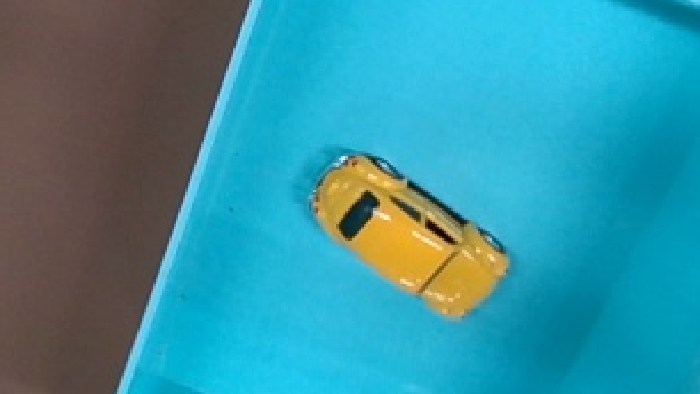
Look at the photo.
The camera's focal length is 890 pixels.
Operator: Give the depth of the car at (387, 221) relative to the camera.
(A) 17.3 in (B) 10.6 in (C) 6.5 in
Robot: A
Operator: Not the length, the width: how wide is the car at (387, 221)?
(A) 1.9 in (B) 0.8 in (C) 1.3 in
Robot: A
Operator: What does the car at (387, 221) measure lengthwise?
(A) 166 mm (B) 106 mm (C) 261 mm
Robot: B
